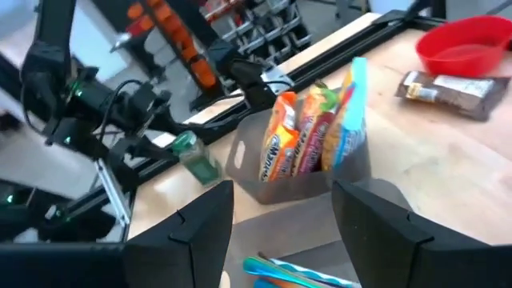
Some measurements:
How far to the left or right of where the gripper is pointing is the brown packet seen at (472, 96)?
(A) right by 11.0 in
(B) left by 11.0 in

A

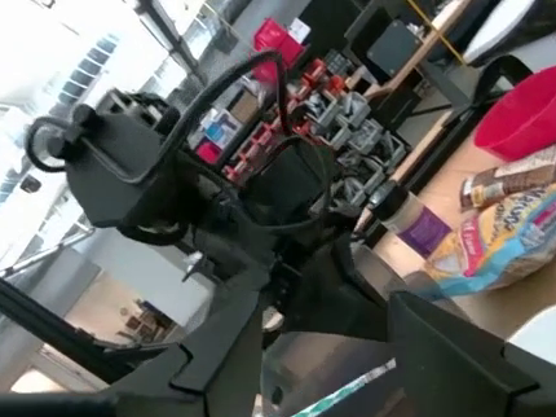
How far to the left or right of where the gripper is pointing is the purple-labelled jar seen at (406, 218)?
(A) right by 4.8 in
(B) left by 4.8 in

A

